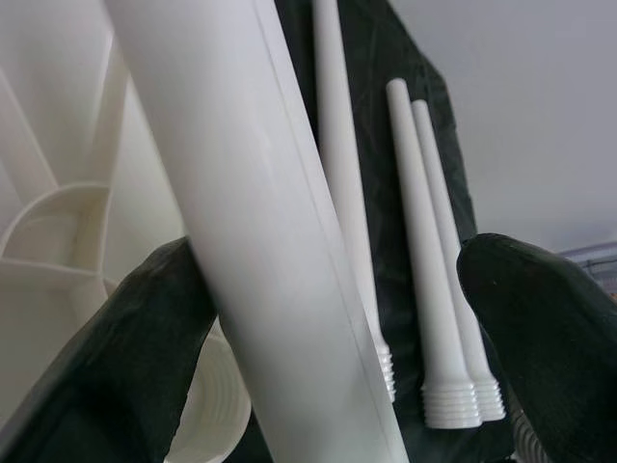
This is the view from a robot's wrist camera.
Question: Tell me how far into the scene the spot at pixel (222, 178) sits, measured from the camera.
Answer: 7.5 cm

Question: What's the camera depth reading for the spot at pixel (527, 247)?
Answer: 8.0 cm

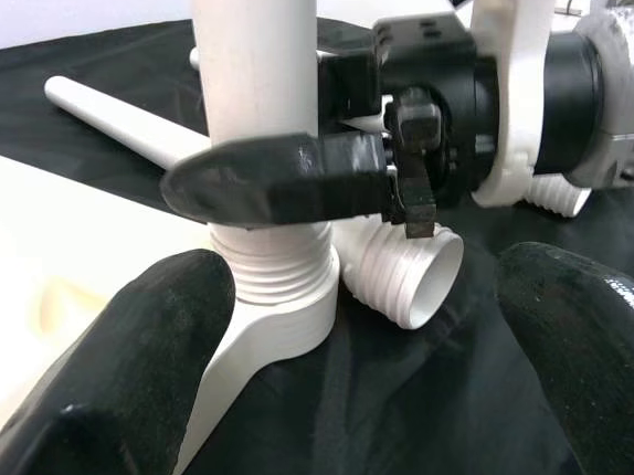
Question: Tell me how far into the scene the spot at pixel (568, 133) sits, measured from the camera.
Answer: 13.5 cm

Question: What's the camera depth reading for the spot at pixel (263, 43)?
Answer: 12.8 cm

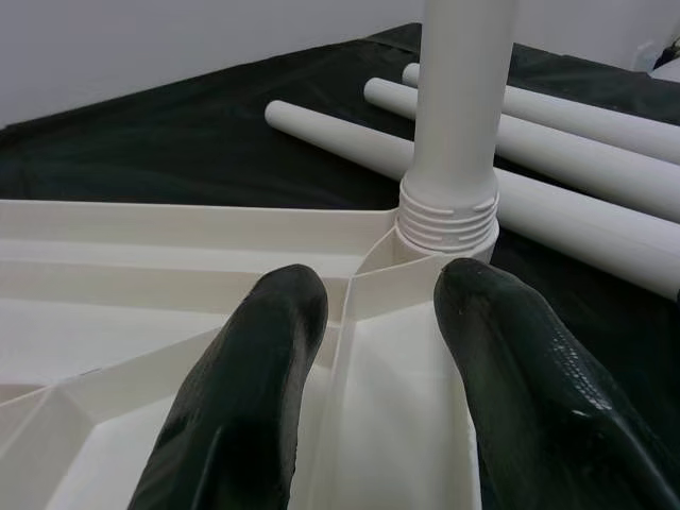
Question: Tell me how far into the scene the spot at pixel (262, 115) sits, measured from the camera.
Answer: 45.3 cm

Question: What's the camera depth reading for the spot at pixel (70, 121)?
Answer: 42.8 cm

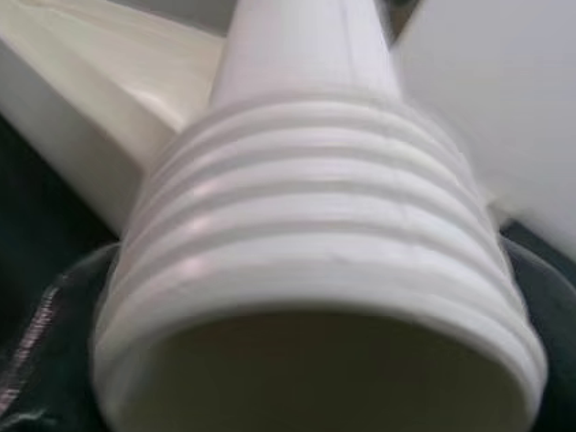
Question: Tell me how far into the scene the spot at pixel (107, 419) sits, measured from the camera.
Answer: 6.1 cm

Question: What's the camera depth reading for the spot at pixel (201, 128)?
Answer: 6.5 cm

